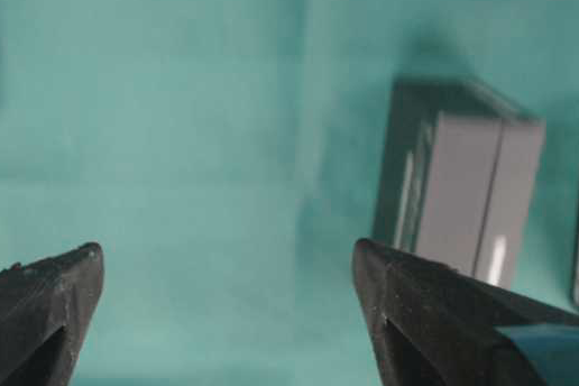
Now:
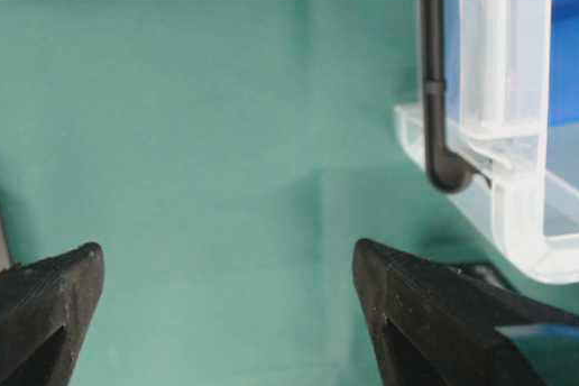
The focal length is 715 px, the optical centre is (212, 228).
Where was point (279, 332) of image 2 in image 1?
[248, 139]
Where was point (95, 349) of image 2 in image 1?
[49, 134]
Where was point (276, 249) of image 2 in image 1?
[254, 40]
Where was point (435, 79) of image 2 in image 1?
out of view
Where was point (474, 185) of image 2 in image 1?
out of view
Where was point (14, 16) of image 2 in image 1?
out of view
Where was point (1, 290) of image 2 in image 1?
on the gripper
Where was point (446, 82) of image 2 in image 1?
out of view
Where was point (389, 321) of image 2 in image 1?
on the gripper
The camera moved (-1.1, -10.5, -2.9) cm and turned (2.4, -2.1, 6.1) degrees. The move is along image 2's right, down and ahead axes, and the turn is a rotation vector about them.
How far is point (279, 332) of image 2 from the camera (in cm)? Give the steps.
Match in image 1: (248, 139)
Lens distortion: small
Without the rotation = (248, 139) rotated by (-2.4, 2.1, -6.1) degrees = (266, 164)
Shift in y = 164 - 332 = -168 px
Pixels from centre = 164 - 228 = -64 px
Depth = (focal length * move down - pixels from centre * move ahead) / shift = (715 * (-10.5) - (-64) * (-2.9)) / (-168) = (-7507.5 - 185.6) / (-168) = -7693.1 / (-168) = 45.8 cm
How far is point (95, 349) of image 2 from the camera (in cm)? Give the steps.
Match in image 1: (49, 134)
Lens distortion: small
Without the rotation = (49, 134) rotated by (-2.4, 2.1, -6.1) degrees = (70, 181)
Shift in y = 181 - 349 = -168 px
Pixels from centre = 181 - 228 = -47 px
Depth = (focal length * move down - pixels from centre * move ahead) / shift = (715 * (-10.5) - (-47) * (-2.9)) / (-168) = (-7507.5 - 136.3) / (-168) = -7643.8 / (-168) = 45.5 cm
